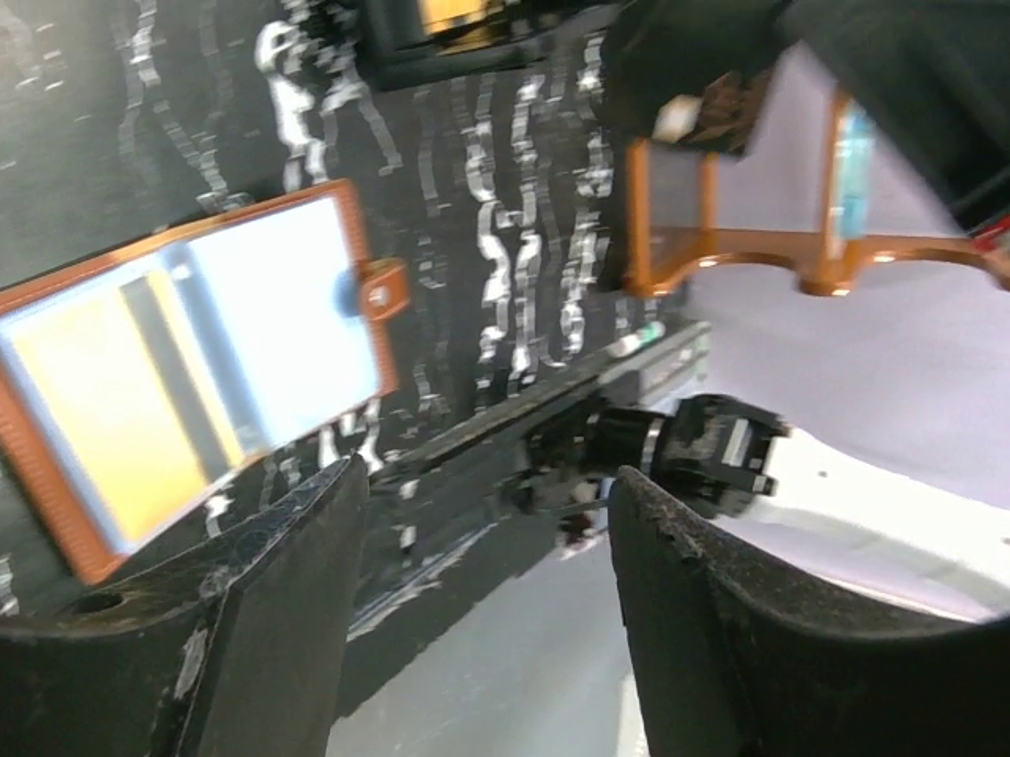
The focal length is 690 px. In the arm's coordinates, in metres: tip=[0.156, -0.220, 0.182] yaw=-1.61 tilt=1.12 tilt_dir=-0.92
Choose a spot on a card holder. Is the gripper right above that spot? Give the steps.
Card holder: at (153, 363)
Spot straight below the gripper: (99, 372)
Error right in the picture ≈ 0.019 m
Error up in the picture ≈ -0.001 m
Picture right, in the arm's axes = (cos(yaw), sin(yaw)) = (cos(-1.61), sin(-1.61)) = (-0.039, -0.999)
Picture up, in the arm's axes = (-sin(yaw), cos(yaw)) = (0.999, -0.039)
Move = error right · picture right + error up · picture up = 0.019 · (-0.039, -0.999) + (-0.001) · (0.999, -0.039) = (-0.002, -0.019) m
New position = tip + move = (0.156, -0.220) + (-0.002, -0.019) = (0.154, -0.239) m
Length of the move = √((-0.002)² + (-0.019)²) = 0.019 m
Lined up (within 0.02 m)? 0.019 < 0.02, so yes
